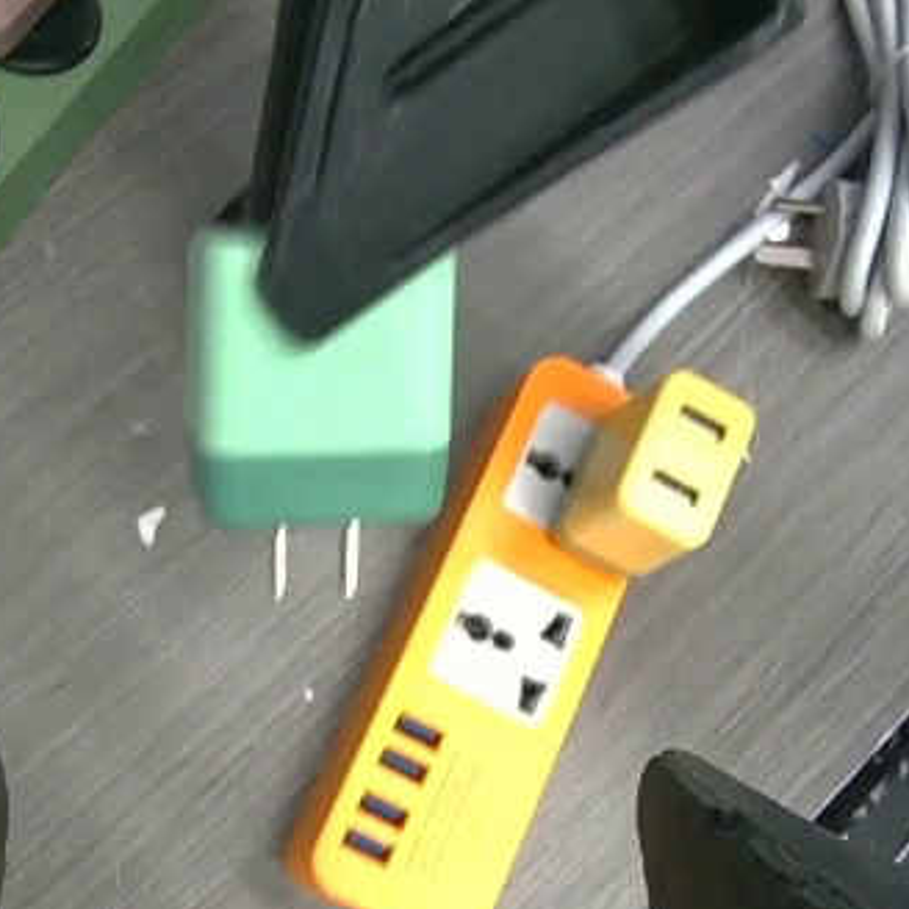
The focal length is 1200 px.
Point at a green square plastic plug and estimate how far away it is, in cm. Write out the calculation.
Location: (317, 417)
Opposite edges: (191, 377), (454, 384)
Apparent size = sqrt((454 - 191)**2 + (384 - 377)**2) = 263 px
Physical size ~ 4.1 cm
Distance from the camera = focal length * physical size / apparent size = 1200 * 4.1 / 263 = 18.7 cm
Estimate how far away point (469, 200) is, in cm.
17.3
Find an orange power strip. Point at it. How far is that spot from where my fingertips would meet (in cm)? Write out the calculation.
Where the fingertips would meet: at (317, 770), depth ~ 14.9 cm
Orange power strip: at (408, 838), depth ~ 29.6 cm
Forward = object depth - fingertip depth = 29.6 - 14.9 = 14.7 cm
Right of the fingertips ~ 2.0 cm
Down from the fingertips ~ 3.5 cm
Total distance = sqrt(forward**2 + right**2 + down**2) = sqrt(14.7**2 + 2.0**2 + 3.5**2) = 15.2 cm
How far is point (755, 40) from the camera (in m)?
0.16
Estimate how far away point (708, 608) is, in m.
0.36
